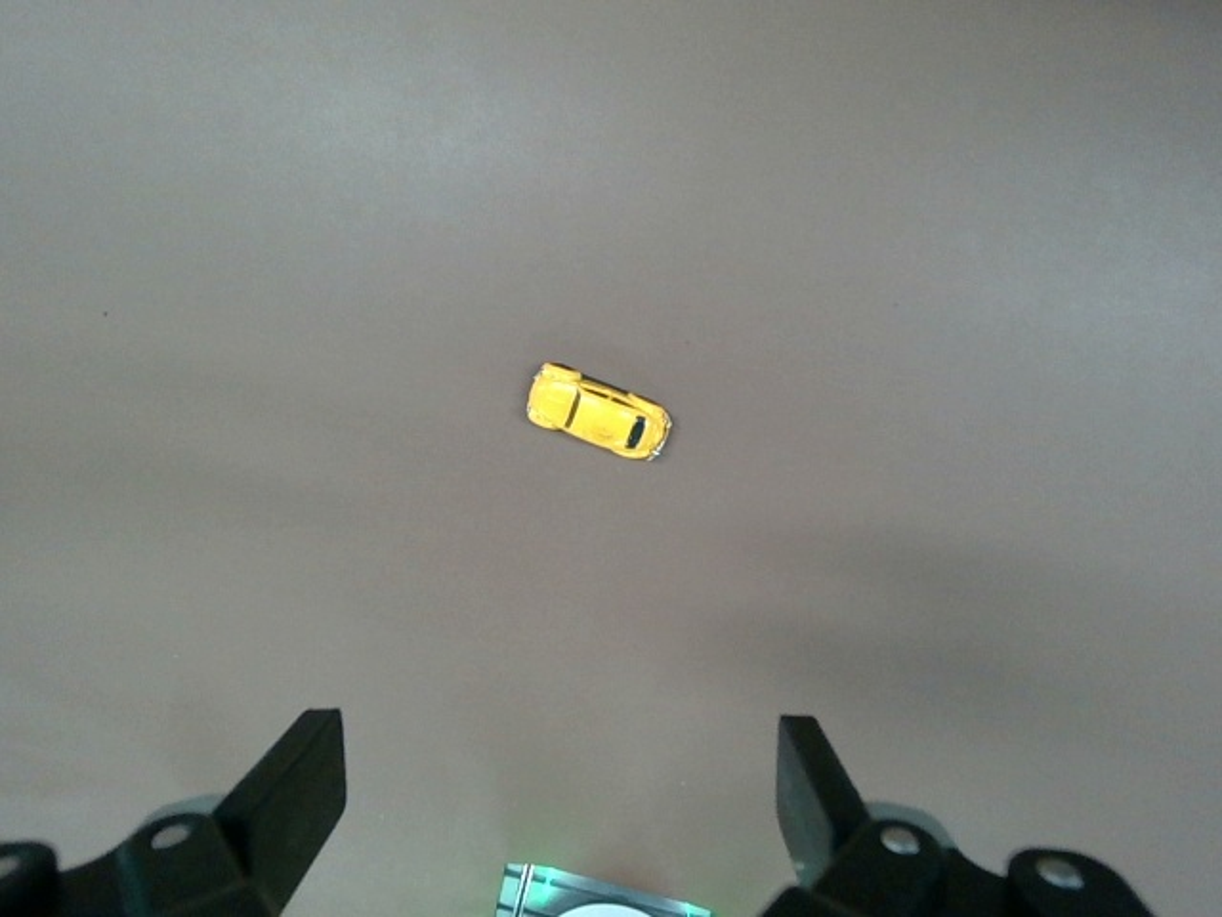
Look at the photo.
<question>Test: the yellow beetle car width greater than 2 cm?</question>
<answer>yep</answer>
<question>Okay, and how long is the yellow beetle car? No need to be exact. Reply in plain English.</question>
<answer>Somewhere around 11 cm.</answer>
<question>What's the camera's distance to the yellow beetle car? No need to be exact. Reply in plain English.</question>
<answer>55 cm from the camera.</answer>
